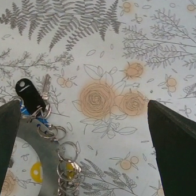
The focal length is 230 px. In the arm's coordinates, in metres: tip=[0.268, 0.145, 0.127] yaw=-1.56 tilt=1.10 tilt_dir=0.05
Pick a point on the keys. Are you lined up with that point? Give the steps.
Keys: at (30, 94)
Going straight down, the gripper lands at: (92, 116)
Gap right in the image ≈ -0.071 m
Gap up in the image ≈ 0.025 m
Image right, in the arm's axes = (cos(yaw), sin(yaw)) = (cos(-1.56), sin(-1.56)) = (0.011, -1.000)
Image up, in the arm's axes = (-sin(yaw), cos(yaw)) = (1.000, 0.011)
Move = gap right · image right + gap up · image up = -0.071 · (0.011, -1.000) + 0.025 · (1.000, 0.011) = (0.024, 0.071) m
Goal = tip + move = (0.268, 0.145) + (0.024, 0.071) = (0.292, 0.216) m
Length of the move = √(0.024² + 0.071²) = 0.075 m
Lined up (within 0.02 m)? 0.075 ≥ 0.02, so no
